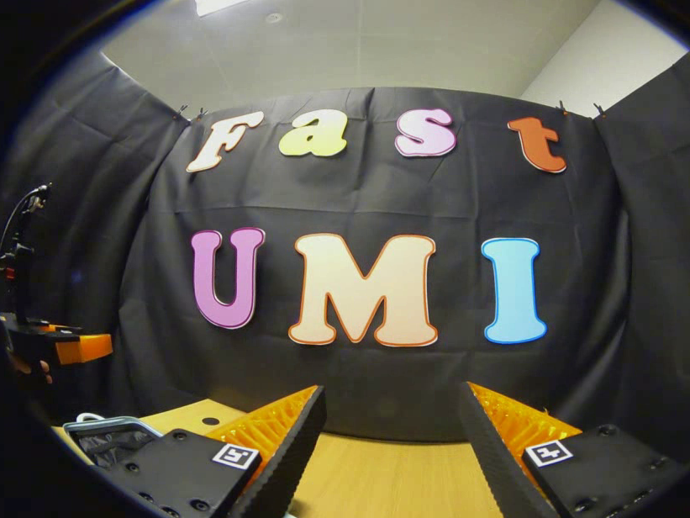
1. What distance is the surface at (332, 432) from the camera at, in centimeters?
60.8
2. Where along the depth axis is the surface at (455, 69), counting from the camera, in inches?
62.8
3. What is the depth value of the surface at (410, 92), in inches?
32.6
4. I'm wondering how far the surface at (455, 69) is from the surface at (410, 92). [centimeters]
149.8
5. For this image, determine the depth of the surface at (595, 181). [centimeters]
58.8
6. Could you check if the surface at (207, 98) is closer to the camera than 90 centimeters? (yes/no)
No.
